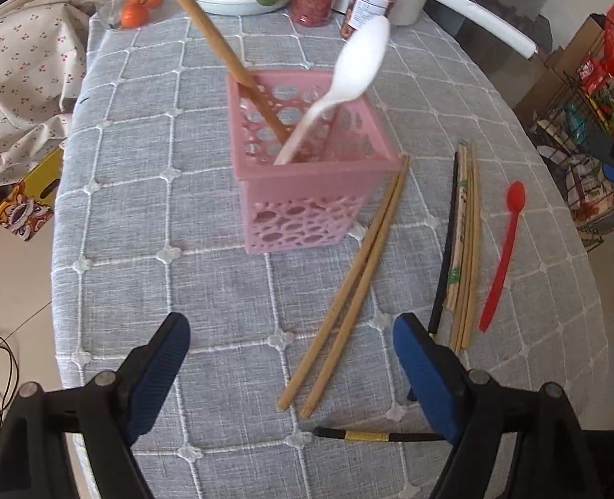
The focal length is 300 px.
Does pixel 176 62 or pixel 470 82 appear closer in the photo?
pixel 176 62

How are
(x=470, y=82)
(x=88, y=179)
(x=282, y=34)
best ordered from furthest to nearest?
(x=470, y=82) → (x=282, y=34) → (x=88, y=179)

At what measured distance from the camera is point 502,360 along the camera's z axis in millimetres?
208

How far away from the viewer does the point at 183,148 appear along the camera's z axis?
22.9cm

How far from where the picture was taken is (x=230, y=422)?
6.45 inches

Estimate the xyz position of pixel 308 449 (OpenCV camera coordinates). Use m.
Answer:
(0.003, 0.133, 0.165)

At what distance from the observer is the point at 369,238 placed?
22.3cm

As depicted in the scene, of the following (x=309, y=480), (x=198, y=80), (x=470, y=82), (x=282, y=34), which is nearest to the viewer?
(x=309, y=480)

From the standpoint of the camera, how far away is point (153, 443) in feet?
0.48

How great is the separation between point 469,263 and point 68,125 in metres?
0.65

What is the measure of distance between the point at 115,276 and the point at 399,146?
0.909 feet

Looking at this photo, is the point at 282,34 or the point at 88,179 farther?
the point at 282,34

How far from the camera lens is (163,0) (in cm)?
29.8

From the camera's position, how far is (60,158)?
40.7cm

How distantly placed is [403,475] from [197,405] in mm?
156

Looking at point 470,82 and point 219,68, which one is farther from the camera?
point 470,82

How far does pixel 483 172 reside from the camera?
11.25 inches

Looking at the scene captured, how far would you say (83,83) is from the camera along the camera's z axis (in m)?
0.24

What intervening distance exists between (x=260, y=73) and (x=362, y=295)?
15.8cm

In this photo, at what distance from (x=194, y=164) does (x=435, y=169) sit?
0.23 m

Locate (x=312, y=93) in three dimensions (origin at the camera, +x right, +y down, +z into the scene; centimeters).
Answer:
(0.4, -9.3, 16.1)

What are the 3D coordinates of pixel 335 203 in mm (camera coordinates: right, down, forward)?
(16, -25, 161)

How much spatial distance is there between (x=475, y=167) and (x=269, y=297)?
0.836ft
